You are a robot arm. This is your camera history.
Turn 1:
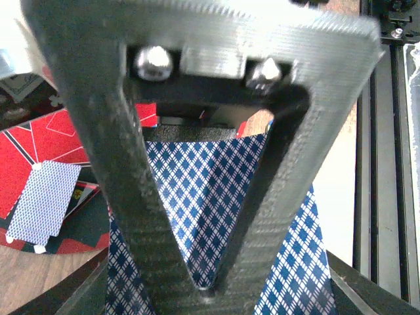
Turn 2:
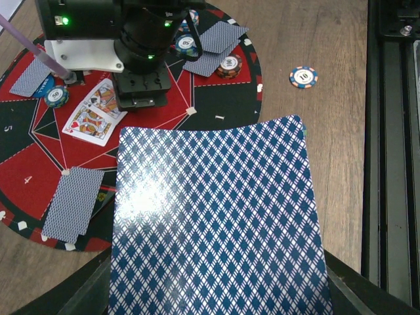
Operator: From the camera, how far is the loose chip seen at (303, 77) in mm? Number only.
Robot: 383
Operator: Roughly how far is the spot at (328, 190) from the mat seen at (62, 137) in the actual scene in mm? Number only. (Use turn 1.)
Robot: 357
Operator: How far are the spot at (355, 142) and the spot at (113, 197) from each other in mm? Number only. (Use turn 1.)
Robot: 347
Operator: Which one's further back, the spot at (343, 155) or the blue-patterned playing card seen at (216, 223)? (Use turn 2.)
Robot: spot at (343, 155)
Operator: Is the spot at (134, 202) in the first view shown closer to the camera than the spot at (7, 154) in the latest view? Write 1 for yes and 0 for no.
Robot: 1
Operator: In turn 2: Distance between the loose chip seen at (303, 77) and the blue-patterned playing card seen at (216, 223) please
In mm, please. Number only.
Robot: 367
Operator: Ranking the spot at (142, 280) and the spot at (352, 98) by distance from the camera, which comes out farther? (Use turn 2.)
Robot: spot at (352, 98)
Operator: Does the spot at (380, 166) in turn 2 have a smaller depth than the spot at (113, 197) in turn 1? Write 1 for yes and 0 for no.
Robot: 0
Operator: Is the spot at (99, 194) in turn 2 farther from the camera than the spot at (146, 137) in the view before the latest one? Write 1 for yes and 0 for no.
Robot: 1
